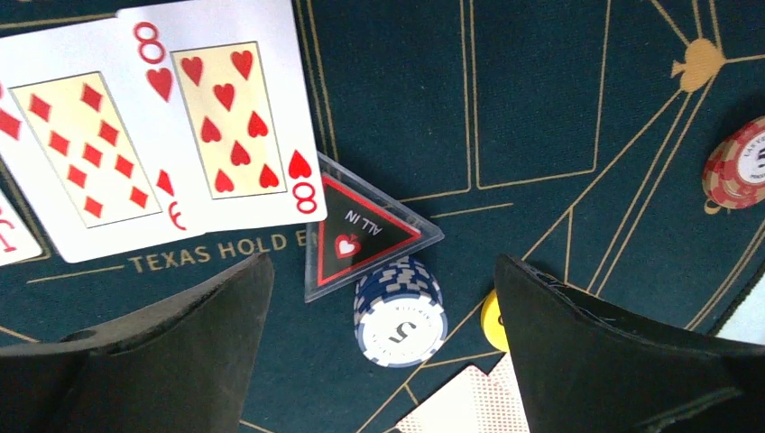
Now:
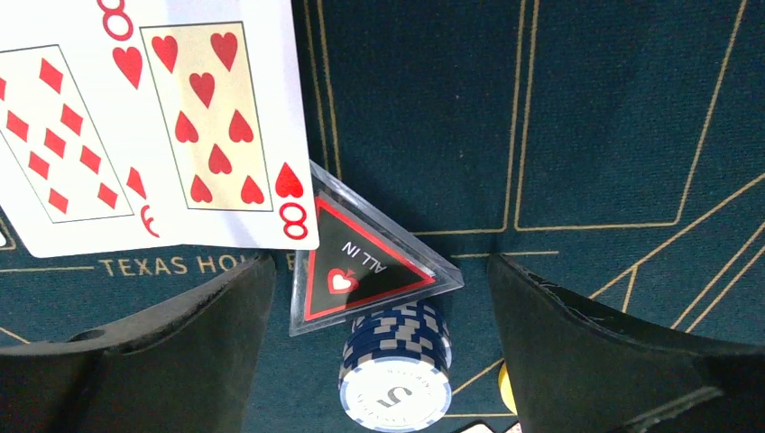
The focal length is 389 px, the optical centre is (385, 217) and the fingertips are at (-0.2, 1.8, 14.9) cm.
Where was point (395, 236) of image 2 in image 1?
[386, 203]
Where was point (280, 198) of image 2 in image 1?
[292, 179]
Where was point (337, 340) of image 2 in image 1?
[347, 299]
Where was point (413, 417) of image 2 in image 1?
[419, 349]
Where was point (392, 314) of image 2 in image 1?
[391, 268]
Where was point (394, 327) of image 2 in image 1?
[395, 276]
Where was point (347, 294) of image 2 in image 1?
[352, 257]
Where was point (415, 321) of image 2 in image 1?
[410, 270]
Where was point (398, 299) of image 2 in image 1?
[393, 256]
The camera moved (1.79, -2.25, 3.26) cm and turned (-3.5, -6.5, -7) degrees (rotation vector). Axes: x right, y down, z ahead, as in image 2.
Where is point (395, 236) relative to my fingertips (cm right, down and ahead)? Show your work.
Same point in image 1: (386, 203)
Lens distortion: small
With the camera's turn undone = (386, 203) rotated by (3.5, 6.5, 7) degrees = (434, 182)
Disparity in y = 182 - 236 = -54 px
Pixels from centre = 182 - 217 = -35 px
Depth = (focal length * move down - pixels from centre * move ahead) / disparity = (389 * (-2.25) - (-35) * 3.26) / (-54) = (-875.25 - (-114.1)) / (-54) = -761.15 / (-54) = 14.1 cm
Right of the camera = (x - centre x) * depth / focal length = (395 - 385) * 14.1 / 389 = 0.4 cm
Down from the camera = (y - centre y) * depth / focal length = (236 - 217) * 14.1 / 389 = 0.7 cm
From the fingertips = (right, down, depth) - fingertips = (0.4, 0.7, 14.1) - (-0.2, 1.8, 14.9) = (0.6, -1.1, -0.8) cm
Is that point where the fingertips would close? maybe
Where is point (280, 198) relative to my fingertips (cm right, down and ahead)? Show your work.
Same point in image 1: (292, 179)
Lens distortion: small
With the camera's turn undone = (292, 179) rotated by (3.5, 6.5, 7) degrees = (344, 148)
Disparity in x = 344 - 280 = 64 px
Pixels from centre = 344 - 385 = -41 px
Depth = (focal length * move right - pixels from centre * move ahead) / disparity = (389 * 1.79 - (-41) * 3.26) / 64 = (696.31 - (-133.66)) / 64 = 829.97 / 64 = 13.0 cm
Right of the camera = (x - centre x) * depth / focal length = (280 - 385) * 13.0 / 389 = -3.5 cm
Down from the camera = (y - centre y) * depth / focal length = (198 - 217) * 13.0 / 389 = -0.6 cm
From the fingertips = (right, down, depth) - fingertips = (-3.5, -0.6, 13.0) - (-0.2, 1.8, 14.9) = (-3.3, -2.4, -1.9) cm
Is that point where the fingertips would close? no
